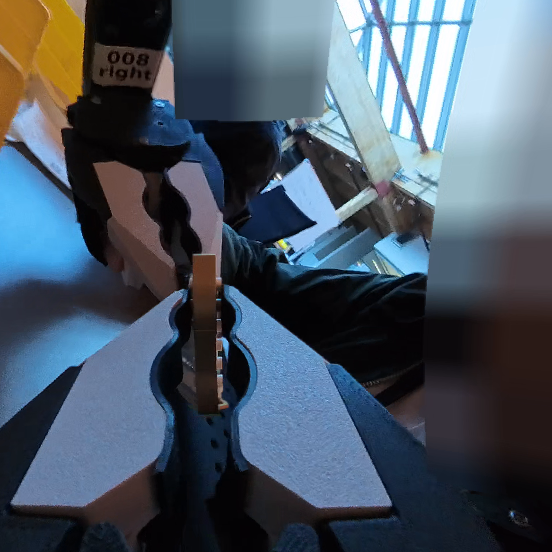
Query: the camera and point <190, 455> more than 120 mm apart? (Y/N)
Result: Y.
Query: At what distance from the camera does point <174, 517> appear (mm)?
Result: 207
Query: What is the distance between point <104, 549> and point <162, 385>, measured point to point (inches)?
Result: 1.6
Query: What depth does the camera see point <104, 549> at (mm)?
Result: 49
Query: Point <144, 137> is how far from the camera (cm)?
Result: 23.2
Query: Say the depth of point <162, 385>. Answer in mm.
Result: 88
